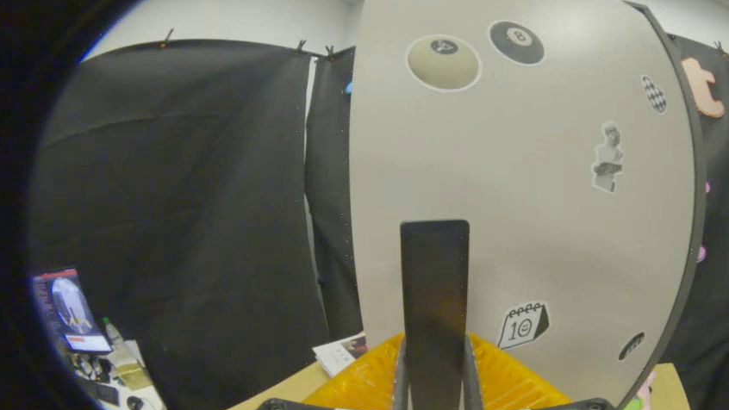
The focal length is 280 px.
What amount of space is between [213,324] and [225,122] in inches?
32.58

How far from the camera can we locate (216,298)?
2.800 ft

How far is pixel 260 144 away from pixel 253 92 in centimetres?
25.4

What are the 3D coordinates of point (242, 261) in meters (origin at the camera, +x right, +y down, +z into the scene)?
(-0.465, 0.220, 0.940)

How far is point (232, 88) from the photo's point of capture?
893mm

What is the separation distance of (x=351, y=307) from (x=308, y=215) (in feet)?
1.530

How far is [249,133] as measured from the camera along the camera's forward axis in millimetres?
966

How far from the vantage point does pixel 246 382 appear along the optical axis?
839 mm

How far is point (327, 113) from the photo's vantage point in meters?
1.139

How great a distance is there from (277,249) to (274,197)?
0.740 ft

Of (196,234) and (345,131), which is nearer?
(196,234)

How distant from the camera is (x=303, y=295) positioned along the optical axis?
3.596ft

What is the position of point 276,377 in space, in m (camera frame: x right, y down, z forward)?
(-0.443, 0.808, 0.922)

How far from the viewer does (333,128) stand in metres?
1.124

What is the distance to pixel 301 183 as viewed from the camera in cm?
112.1

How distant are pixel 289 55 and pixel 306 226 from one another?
870 millimetres

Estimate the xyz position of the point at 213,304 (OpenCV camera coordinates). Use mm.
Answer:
(-583, 381, 841)

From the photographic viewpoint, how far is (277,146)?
1.042 m

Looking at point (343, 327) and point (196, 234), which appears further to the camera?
point (343, 327)

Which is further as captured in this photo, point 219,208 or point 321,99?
point 321,99

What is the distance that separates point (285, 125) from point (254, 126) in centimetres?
13.5
